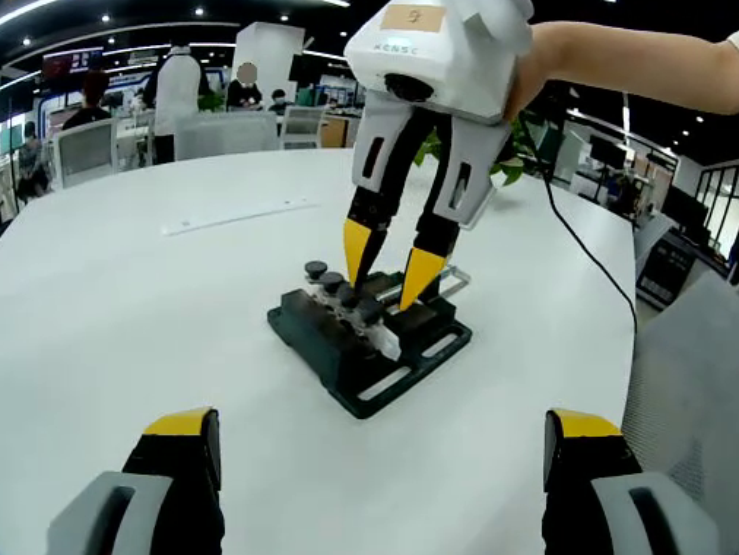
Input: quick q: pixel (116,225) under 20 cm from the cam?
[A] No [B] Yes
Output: [A]
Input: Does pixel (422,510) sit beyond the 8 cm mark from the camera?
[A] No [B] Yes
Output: [B]
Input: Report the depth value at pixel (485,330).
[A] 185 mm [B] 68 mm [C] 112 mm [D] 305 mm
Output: [D]
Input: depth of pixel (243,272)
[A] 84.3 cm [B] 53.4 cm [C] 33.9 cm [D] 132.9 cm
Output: [C]
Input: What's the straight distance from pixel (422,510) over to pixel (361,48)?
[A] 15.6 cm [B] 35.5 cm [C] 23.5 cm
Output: [C]
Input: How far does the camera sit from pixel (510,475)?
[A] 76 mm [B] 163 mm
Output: [B]
